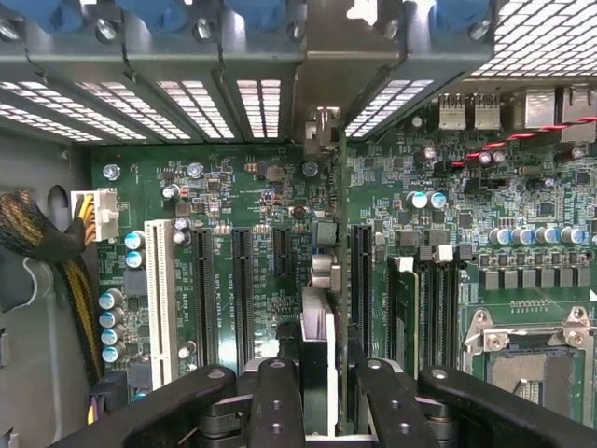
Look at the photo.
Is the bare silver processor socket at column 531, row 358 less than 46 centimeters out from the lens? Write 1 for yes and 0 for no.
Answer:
1
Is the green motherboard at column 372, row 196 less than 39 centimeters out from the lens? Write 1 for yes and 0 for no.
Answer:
1
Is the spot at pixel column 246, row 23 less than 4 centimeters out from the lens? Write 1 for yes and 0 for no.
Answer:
0
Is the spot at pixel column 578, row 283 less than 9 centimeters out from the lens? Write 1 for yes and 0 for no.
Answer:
0
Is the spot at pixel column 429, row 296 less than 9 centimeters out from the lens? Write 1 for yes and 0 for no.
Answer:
0
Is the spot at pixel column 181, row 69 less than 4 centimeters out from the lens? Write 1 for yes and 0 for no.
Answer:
0
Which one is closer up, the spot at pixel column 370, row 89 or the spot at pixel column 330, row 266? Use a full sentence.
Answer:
Comparing the spot at pixel column 370, row 89 with the spot at pixel column 330, row 266, the nearer to the camera is the spot at pixel column 370, row 89.
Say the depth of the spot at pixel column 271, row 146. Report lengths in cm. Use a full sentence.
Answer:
The distance between the lens and the spot at pixel column 271, row 146 is 18.7 centimeters.
